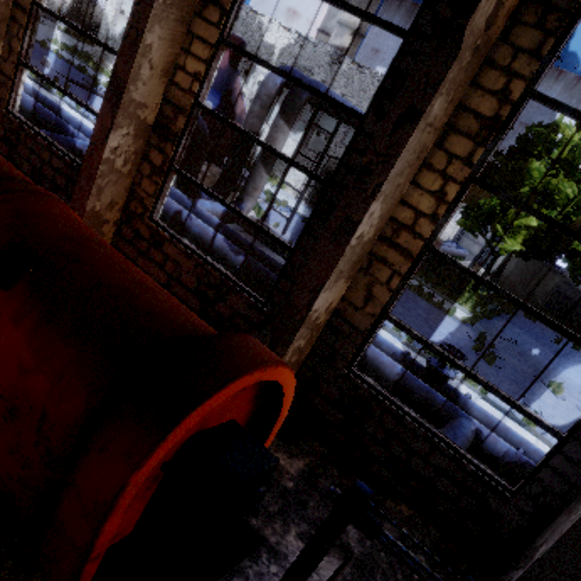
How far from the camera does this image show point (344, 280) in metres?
7.72

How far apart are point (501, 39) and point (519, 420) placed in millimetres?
12121

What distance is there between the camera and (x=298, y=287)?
7.46 meters

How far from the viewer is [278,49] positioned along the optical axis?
35656mm

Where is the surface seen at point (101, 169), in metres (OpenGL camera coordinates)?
(-3.16, 1.93, -9.26)

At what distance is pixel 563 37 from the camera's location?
22.2 ft

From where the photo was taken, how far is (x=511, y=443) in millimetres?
10825

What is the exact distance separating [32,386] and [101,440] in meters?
1.01

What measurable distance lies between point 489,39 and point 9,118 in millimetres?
9309

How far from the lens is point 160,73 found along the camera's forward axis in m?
9.27

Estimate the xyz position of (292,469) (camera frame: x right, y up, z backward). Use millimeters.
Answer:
(12, -2601, -7469)

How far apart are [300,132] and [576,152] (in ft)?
66.1

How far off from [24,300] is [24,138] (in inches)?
314

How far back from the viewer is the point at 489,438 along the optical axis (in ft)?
33.2

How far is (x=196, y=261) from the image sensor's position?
9.29m

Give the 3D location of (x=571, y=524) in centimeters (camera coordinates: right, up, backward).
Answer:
(315, -265, -587)

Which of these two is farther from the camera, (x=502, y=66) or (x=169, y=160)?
(x=169, y=160)

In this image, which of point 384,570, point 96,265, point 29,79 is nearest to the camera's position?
point 96,265

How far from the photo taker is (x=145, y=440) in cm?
371

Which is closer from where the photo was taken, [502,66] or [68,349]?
[68,349]

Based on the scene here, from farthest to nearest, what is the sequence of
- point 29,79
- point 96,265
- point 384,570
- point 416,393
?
point 29,79 > point 416,393 > point 384,570 > point 96,265

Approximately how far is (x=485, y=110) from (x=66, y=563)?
674 centimetres

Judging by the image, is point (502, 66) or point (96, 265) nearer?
point (96, 265)
